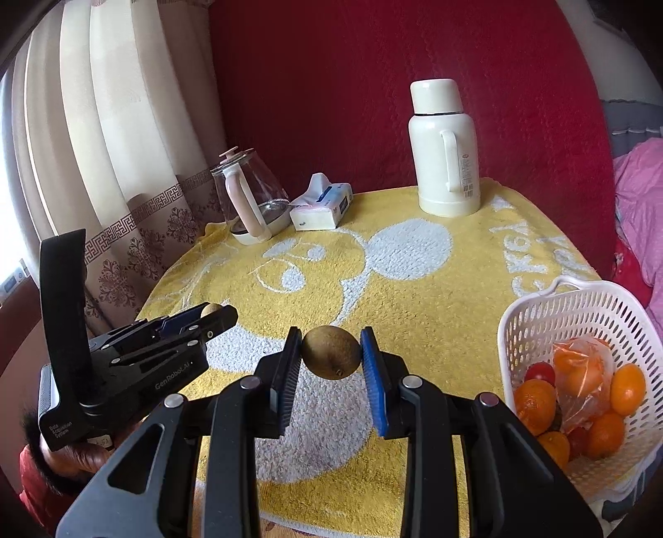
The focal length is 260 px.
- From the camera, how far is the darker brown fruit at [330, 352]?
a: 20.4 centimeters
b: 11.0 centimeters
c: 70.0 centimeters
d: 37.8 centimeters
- b
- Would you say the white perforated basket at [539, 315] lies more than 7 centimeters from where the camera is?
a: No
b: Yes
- b
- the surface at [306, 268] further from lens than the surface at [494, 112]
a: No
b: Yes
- a
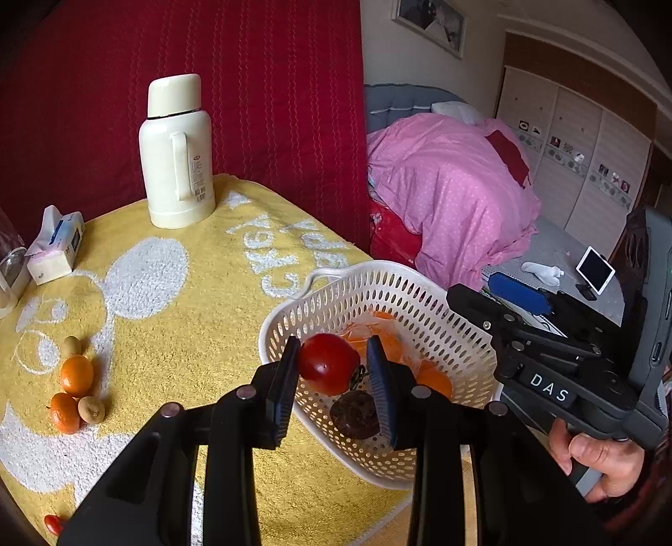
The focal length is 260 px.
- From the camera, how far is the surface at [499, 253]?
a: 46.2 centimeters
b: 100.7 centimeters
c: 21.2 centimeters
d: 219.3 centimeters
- b
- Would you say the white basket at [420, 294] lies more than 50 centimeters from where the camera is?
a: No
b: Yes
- a
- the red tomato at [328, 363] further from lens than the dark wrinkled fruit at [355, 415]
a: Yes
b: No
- b
